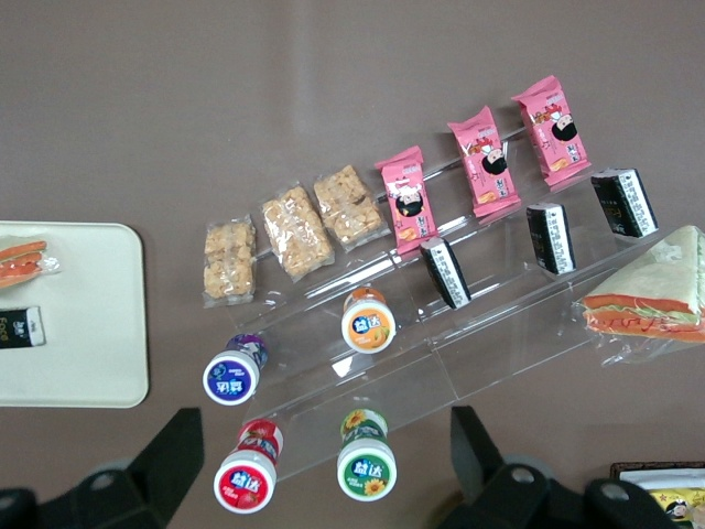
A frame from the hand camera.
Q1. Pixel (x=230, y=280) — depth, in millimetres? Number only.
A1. 540

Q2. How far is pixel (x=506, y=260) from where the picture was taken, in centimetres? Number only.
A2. 59.7

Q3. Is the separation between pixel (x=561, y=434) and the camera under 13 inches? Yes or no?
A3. no

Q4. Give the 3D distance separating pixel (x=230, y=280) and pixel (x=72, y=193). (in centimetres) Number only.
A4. 26.1

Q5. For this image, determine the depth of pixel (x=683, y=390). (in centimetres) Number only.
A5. 62.9

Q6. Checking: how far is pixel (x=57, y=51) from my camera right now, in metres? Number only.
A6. 0.553

